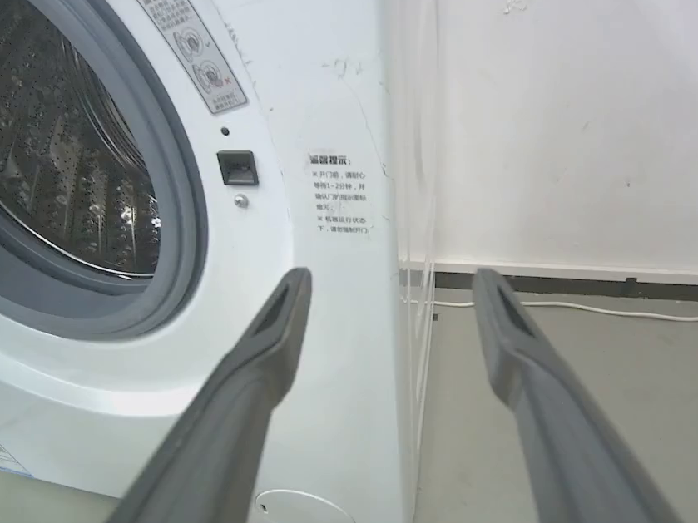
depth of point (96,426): 40.7 centimetres
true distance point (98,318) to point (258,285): 17.3 centimetres
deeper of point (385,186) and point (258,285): point (258,285)
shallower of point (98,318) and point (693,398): point (98,318)
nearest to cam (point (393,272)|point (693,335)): point (393,272)
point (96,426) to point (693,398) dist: 77.9 centimetres
